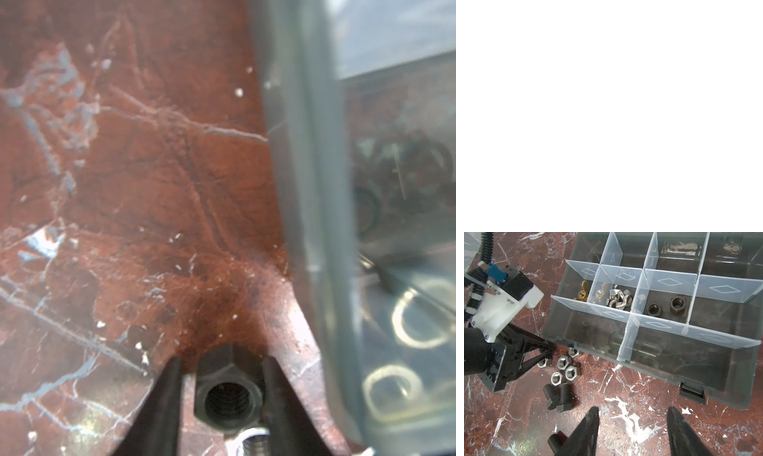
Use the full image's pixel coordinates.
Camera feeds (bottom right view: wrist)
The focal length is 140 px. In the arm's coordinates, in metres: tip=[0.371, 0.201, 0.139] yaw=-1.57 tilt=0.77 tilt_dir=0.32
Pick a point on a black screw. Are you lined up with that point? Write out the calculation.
Black screw: pixel (556, 441)
Going straight down, the gripper lands at: (654, 390)
Error right in the image ≈ -0.162 m
Error up in the image ≈ -0.077 m
Image right, in the arm's axes = (cos(yaw), sin(yaw)) = (cos(-1.57), sin(-1.57)) = (0.001, -1.000)
Image up, in the arm's axes = (-sin(yaw), cos(yaw)) = (1.000, 0.001)
Move = error right * image right + error up * image up = -0.162 * (0.001, -1.000) + (-0.077) * (1.000, 0.001) = (-0.077, 0.162) m
Goal = tip + move = (0.371, 0.201) + (-0.077, 0.162) = (0.294, 0.363) m
Length of the move = sqrt((-0.077)^2 + 0.162^2) = 0.179 m
Lined up (within 0.02 m)? 0.179 >= 0.02, so no
